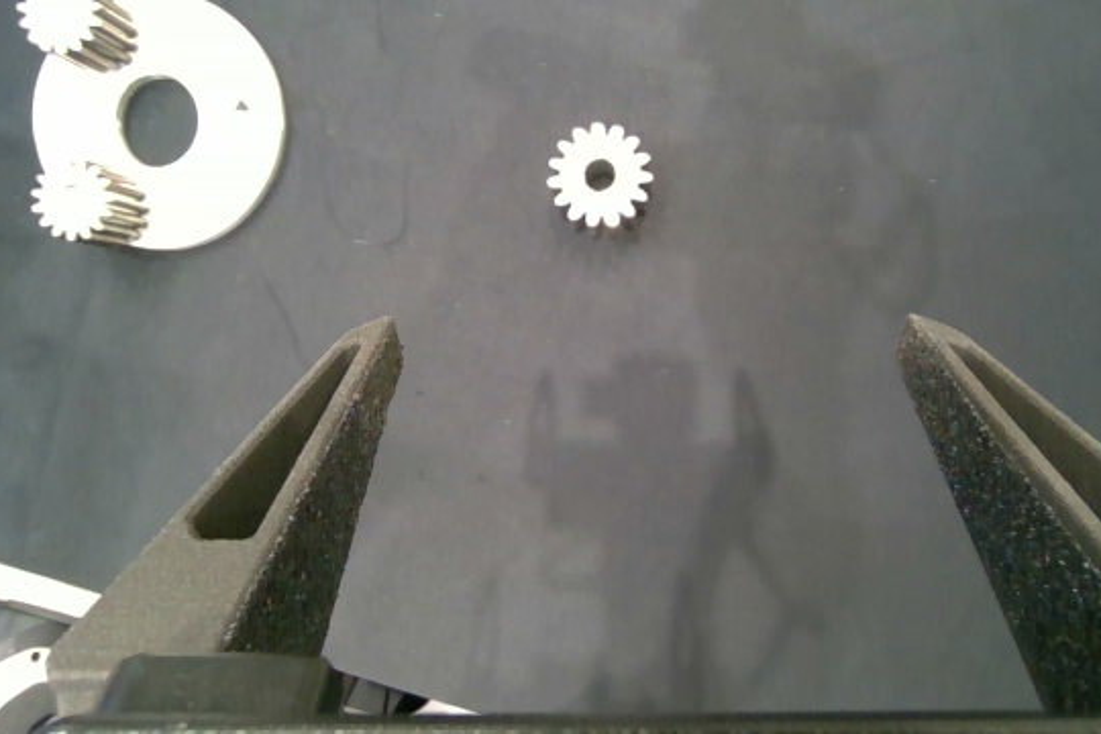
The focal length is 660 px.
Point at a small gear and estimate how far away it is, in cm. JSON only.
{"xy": [600, 180], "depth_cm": 34.0}
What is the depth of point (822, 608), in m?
0.350
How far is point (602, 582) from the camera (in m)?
0.358
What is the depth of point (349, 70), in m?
0.357
